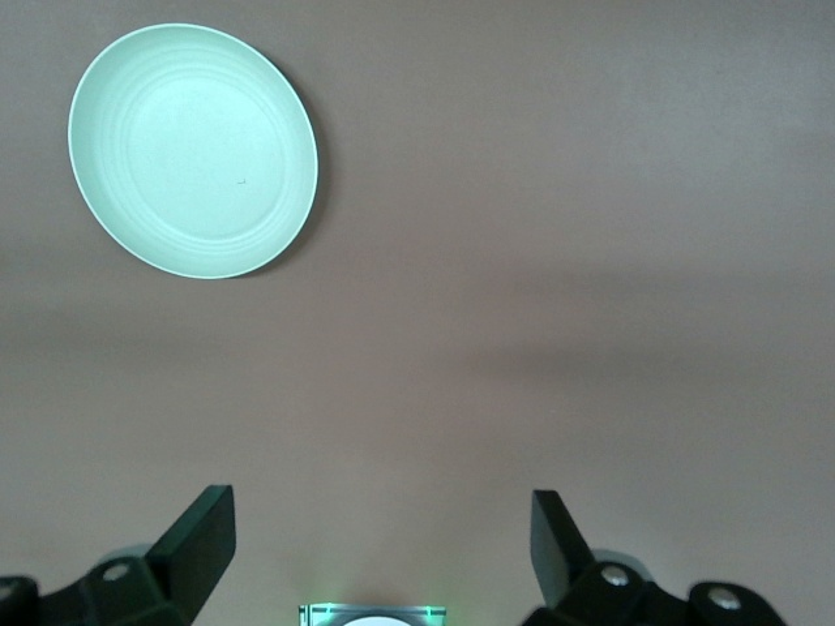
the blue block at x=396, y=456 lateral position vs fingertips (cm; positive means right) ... blue block not visible
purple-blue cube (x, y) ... no purple-blue cube in view
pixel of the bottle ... not in view
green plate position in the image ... x=193, y=149
